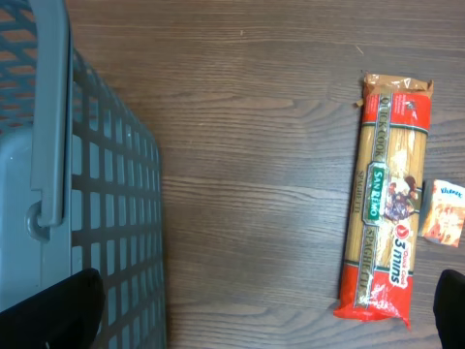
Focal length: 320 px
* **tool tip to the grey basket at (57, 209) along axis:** 0.07m
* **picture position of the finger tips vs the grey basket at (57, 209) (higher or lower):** Lower
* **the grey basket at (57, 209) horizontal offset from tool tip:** Left by 0.11m
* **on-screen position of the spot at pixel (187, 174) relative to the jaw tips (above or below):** Above
